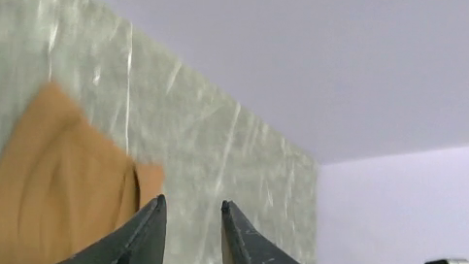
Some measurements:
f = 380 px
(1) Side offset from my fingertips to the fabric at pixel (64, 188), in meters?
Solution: 0.134 meters left.
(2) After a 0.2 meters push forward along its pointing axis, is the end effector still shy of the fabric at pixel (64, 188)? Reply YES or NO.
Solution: NO
